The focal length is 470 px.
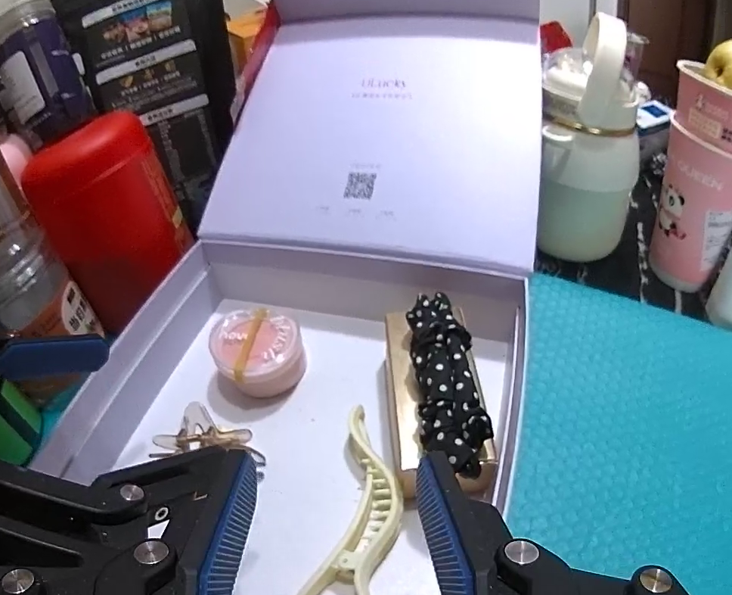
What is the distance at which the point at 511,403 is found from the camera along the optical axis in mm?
215

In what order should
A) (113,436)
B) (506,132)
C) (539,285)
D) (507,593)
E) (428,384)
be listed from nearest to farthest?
(507,593) → (428,384) → (113,436) → (506,132) → (539,285)

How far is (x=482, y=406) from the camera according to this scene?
19.2 cm

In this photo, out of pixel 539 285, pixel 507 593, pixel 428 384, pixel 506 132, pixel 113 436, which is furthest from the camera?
pixel 539 285

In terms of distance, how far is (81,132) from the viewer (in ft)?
0.88

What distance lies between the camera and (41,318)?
24.4cm

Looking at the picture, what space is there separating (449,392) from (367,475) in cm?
6.2

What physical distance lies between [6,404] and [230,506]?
0.816 ft

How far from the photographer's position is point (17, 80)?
242 mm

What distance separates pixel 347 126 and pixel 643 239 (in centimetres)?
29.1

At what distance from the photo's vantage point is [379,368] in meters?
0.28

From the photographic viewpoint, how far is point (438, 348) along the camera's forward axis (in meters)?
0.21

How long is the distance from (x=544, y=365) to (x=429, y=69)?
0.22 m

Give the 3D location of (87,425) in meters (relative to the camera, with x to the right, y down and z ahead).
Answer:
(-0.156, 0.069, 0.221)

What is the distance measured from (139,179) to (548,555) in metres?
0.30

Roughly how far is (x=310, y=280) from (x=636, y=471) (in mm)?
233

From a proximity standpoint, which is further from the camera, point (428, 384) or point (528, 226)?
point (528, 226)

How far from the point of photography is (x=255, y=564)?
19.8cm

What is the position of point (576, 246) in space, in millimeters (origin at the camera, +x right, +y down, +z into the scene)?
(165, -42, 339)

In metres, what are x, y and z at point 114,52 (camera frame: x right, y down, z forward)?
(-0.197, -0.204, 0.299)

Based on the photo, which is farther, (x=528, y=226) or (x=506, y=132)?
(x=506, y=132)

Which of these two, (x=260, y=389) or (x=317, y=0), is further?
(x=317, y=0)

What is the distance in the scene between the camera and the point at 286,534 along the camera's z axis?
209 millimetres
